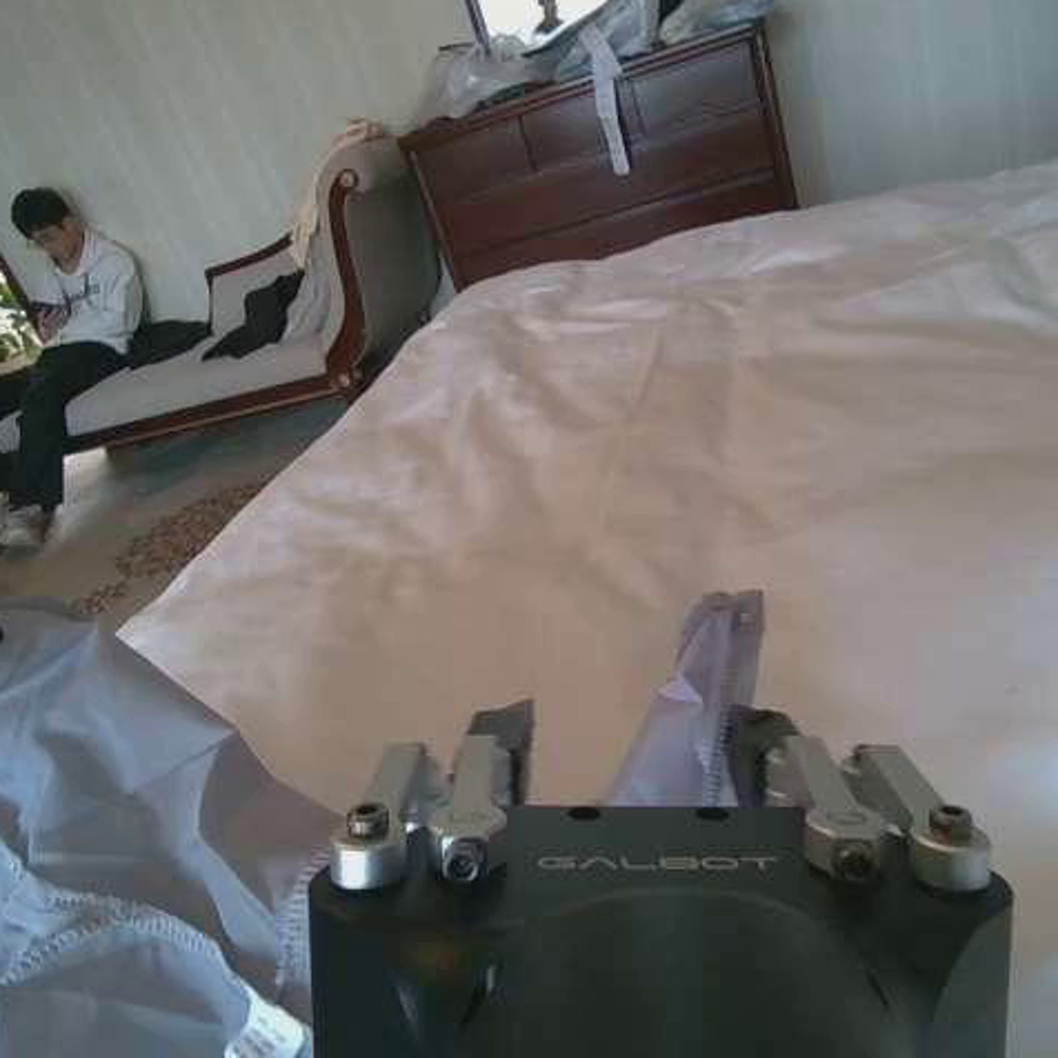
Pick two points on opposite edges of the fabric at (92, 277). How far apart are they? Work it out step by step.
Physical span ≈ 46.5 cm
Edges: (88, 341), (95, 232)
Span in pixels = √((95 − 88)² + (341 − 232)²) = 109 px
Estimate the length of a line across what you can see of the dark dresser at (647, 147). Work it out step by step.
Physical span ≈ 114.4 cm
Edges: (427, 203), (778, 114)
Span in pixels = √((778 − 427)² + (203 − 114)²) = 362 px
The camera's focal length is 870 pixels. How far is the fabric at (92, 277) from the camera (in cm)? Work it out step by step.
Distance = focal length × physical span / span in pixels = 870 × 46.5 / 109 = 371.1 cm
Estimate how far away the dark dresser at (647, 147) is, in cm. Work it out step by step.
Distance = focal length × physical span / span in pixels = 870 × 114.4 / 362 = 274.9 cm
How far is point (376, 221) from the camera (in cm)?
285.6
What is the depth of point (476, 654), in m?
0.504
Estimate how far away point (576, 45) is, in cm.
259.4
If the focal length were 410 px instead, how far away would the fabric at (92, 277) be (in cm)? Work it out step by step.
Distance = focal length × physical span / span in pixels = 410 × 46.5 / 109 = 174.9 cm
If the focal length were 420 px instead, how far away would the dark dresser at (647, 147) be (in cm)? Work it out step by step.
Distance = focal length × physical span / span in pixels = 420 × 114.4 / 362 = 132.7 cm
